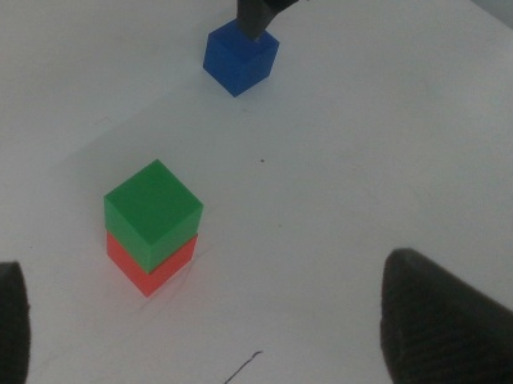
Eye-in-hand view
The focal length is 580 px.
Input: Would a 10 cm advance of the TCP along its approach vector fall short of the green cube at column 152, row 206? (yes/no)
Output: Yes.
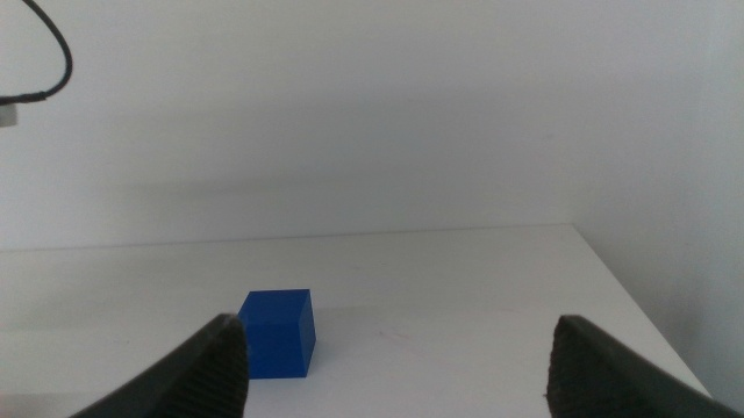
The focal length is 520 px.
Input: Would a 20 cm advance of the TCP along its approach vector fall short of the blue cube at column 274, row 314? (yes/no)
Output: Yes.
